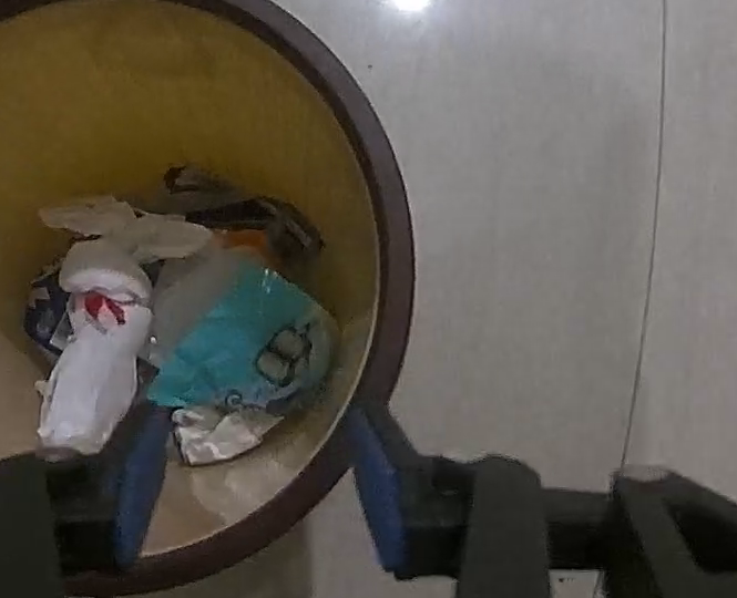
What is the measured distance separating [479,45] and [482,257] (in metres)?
0.154

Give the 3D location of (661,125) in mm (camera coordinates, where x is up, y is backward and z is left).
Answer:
(124, -579, -220)

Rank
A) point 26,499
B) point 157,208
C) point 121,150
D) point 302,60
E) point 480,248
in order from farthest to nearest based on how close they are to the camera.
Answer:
point 480,248, point 157,208, point 121,150, point 302,60, point 26,499

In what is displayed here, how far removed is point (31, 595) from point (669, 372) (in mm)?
556

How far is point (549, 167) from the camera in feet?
1.874

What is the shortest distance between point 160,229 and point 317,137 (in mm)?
137

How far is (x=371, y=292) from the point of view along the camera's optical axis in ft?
1.079

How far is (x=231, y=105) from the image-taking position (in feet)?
1.315

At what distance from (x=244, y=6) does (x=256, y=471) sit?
0.939 feet

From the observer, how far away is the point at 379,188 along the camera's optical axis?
0.980 feet

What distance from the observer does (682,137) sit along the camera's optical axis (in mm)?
579

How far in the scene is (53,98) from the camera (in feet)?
1.256

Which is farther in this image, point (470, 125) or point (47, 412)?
point (470, 125)

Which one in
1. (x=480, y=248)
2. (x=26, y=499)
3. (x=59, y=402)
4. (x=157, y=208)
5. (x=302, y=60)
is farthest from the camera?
(x=480, y=248)

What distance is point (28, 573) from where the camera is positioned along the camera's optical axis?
6.9 cm

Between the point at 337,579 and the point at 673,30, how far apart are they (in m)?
0.473

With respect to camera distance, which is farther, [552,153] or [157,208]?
[552,153]

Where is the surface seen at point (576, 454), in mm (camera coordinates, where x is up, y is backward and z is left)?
(-109, -555, -146)

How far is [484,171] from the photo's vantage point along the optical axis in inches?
22.39

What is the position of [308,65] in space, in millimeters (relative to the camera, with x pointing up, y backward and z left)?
(88, -302, 22)

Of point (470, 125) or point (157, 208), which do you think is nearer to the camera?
point (157, 208)

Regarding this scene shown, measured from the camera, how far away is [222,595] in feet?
1.747

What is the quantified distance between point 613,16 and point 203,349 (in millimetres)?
394
